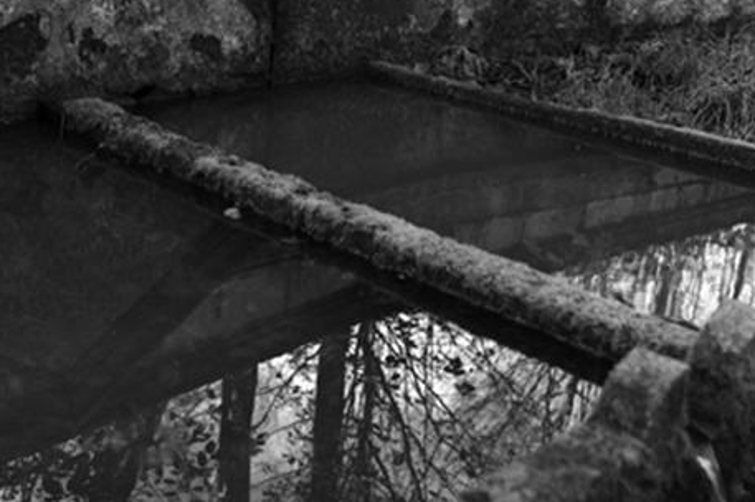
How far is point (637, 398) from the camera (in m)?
1.784
